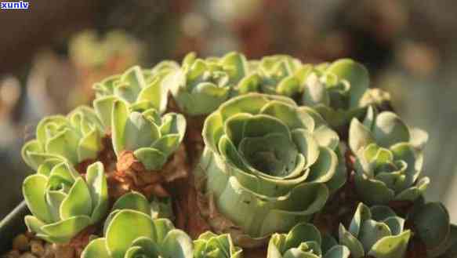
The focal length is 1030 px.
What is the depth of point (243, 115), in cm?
36.8
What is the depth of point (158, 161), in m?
0.378
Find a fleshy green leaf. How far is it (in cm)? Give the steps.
Pixel: (37, 197)
Edge pixels: (30, 176), (43, 221)
Span in the image = sqrt((43 - 30)^2 + (221 - 176)^2) = 47 px
Physical span: about 1.7 cm
Depth = focal length * physical span / span in the image = 1030 * 1.7 / 47 = 37.3 cm
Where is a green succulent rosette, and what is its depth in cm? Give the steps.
Pixel: (267, 164)
Edge pixels: (253, 93), (281, 230)
Span in the image = sqrt((281 - 253)^2 + (230 - 93)^2) = 140 px
Physical span: about 5.0 cm
Depth = focal length * physical span / span in the image = 1030 * 5.0 / 140 = 36.8 cm
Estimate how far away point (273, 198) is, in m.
0.352
